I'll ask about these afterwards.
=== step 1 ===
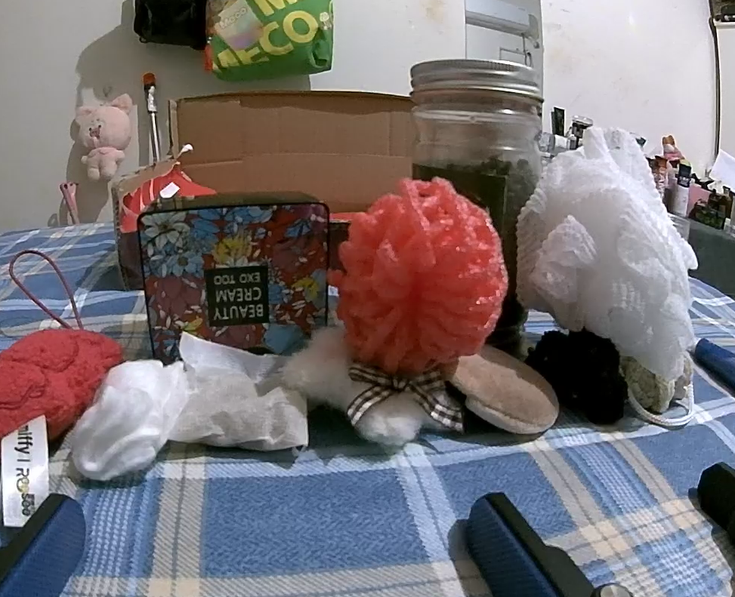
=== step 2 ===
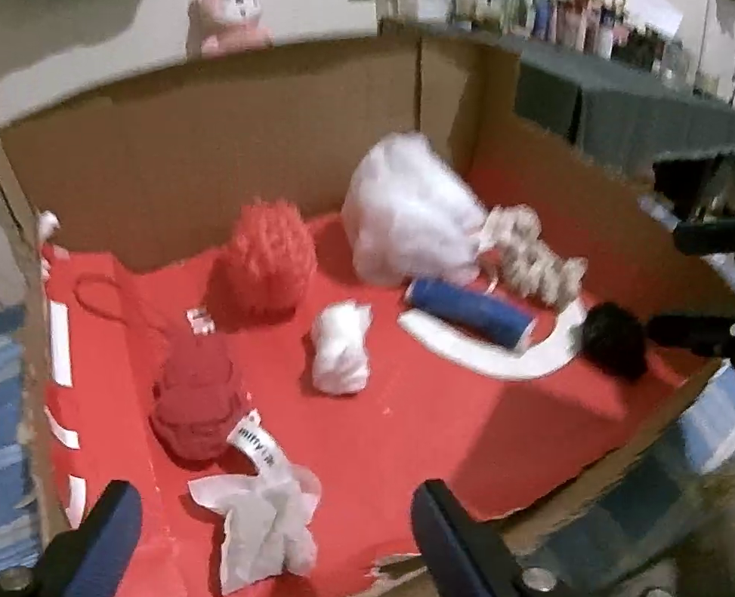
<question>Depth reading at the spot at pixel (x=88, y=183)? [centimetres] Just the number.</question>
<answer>23.6</answer>
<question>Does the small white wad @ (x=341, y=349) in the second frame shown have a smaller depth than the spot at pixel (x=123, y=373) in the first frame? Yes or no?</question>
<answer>No</answer>
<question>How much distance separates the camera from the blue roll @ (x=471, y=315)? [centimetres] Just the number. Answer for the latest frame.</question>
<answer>26.1</answer>
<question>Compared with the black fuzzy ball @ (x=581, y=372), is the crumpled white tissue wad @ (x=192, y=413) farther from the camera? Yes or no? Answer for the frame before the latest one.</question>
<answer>No</answer>
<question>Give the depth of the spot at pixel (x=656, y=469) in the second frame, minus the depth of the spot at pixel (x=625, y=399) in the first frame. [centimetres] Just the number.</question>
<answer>4.8</answer>
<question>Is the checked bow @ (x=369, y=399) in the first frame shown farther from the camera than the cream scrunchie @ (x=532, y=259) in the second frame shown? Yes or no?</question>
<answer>No</answer>
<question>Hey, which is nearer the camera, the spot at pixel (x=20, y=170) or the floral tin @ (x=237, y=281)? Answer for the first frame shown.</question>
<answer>floral tin @ (x=237, y=281)</answer>
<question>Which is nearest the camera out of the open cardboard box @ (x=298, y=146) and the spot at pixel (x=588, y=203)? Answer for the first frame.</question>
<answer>spot at pixel (x=588, y=203)</answer>
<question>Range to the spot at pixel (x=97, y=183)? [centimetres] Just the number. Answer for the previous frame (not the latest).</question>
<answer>120.0</answer>
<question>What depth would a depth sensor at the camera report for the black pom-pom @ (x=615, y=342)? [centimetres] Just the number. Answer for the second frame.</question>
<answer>24.3</answer>
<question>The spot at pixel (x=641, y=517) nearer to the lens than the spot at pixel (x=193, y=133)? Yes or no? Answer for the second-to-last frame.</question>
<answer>Yes</answer>
